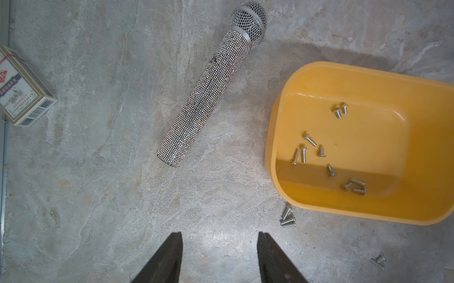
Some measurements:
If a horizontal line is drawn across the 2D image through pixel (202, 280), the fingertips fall above it.
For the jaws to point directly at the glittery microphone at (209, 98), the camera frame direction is up.
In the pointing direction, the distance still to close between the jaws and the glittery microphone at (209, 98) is 15.0 cm.
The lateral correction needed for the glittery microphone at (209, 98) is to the left.
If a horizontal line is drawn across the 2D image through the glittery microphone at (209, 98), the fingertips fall below it.
